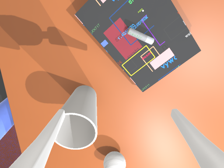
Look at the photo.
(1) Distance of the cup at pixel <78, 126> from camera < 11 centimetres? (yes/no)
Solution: No.
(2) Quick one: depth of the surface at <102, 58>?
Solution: Approx. 28.3 centimetres.
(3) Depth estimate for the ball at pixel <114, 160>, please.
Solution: Approx. 34.7 centimetres.
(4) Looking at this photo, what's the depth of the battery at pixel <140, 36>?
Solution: Approx. 22.9 centimetres.
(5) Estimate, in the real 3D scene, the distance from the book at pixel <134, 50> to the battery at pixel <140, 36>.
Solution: Approx. 2.8 centimetres.
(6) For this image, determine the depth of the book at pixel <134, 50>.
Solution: Approx. 24.9 centimetres.
